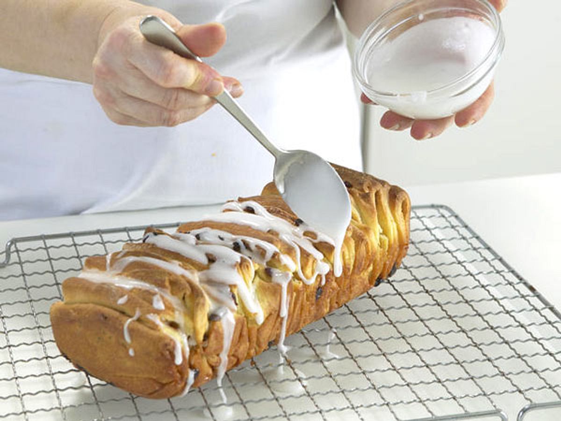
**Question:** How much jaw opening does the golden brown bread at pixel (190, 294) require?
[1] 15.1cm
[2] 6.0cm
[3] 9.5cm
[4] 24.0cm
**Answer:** [3] 9.5cm

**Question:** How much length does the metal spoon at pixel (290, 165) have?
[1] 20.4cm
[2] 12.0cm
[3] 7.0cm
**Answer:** [1] 20.4cm

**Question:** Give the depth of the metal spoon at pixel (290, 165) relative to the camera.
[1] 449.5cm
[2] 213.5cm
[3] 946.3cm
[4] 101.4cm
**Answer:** [4] 101.4cm

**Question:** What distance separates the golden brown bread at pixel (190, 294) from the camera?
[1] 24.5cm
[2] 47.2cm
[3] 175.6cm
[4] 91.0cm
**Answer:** [4] 91.0cm

